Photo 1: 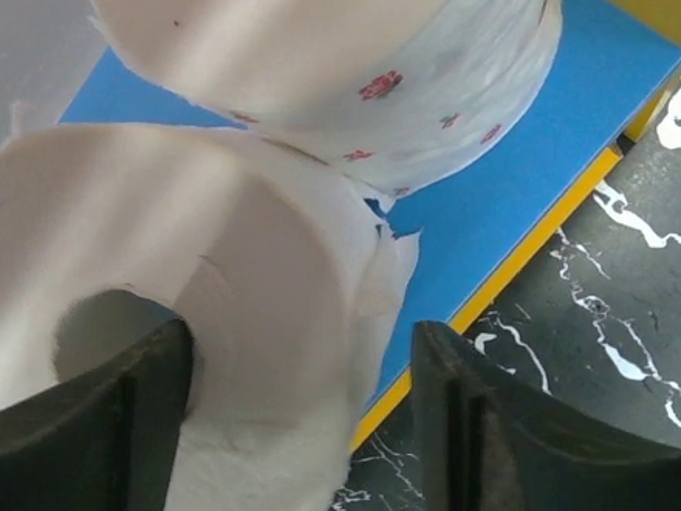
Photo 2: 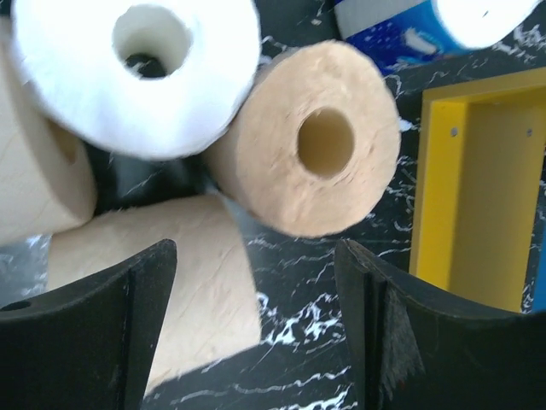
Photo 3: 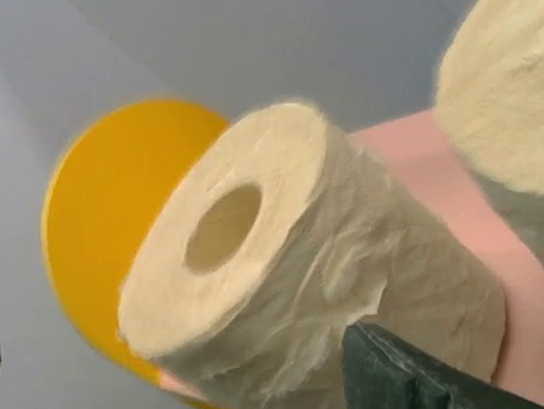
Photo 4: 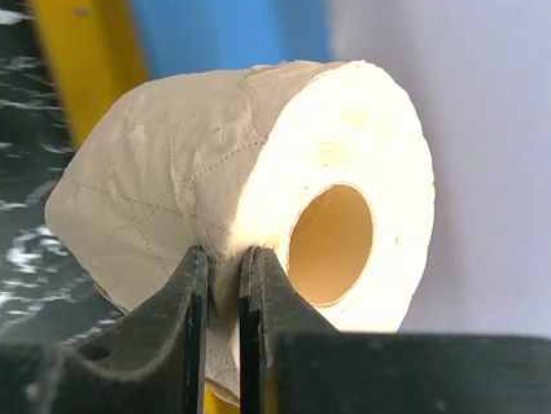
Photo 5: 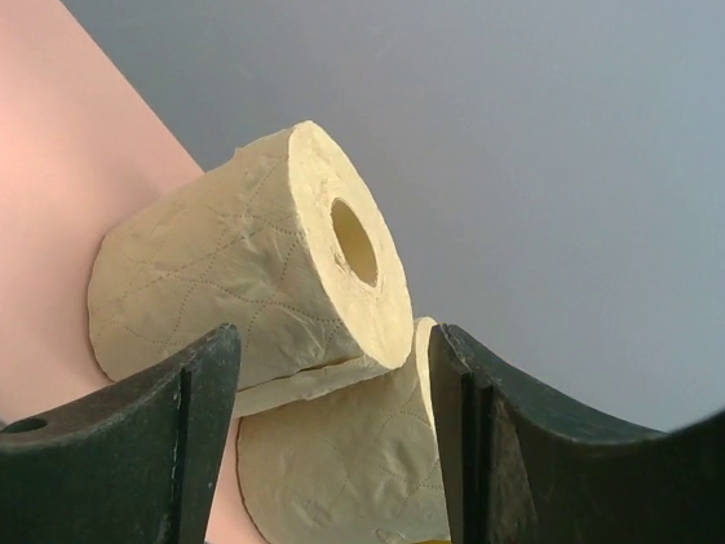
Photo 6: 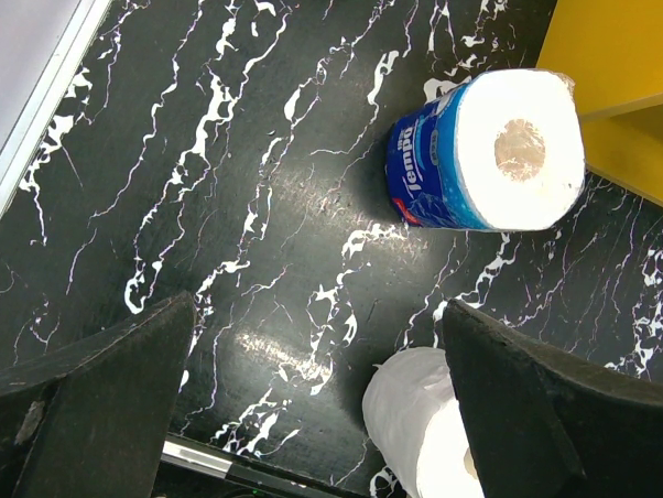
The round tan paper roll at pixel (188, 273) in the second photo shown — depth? 0.190 m.
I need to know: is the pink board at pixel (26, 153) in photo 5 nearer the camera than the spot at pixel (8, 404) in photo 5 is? No.
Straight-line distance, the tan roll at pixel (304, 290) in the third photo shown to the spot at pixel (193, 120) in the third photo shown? 0.287 m.
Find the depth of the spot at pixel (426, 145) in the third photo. 0.340 m.
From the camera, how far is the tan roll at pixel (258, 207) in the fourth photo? 0.136 m.
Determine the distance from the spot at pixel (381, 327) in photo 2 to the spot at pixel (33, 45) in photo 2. 0.173 m.
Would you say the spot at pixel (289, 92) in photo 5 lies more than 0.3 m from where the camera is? Yes.
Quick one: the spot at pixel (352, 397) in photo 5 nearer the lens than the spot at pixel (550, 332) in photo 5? Yes.
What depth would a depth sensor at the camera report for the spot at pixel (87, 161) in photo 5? 0.248 m.
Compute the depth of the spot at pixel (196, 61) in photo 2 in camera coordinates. 0.168 m.
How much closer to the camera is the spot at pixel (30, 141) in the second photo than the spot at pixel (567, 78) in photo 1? 0.064 m.
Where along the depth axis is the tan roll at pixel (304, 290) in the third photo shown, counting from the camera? 0.165 m.
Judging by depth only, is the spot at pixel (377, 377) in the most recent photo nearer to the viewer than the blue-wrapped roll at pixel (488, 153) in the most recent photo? No.
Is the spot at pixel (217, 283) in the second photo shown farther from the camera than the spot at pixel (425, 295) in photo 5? No.
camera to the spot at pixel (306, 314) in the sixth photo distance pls 0.366 m.
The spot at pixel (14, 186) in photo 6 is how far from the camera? 0.300 m.
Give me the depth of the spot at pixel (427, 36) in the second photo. 0.230 m.
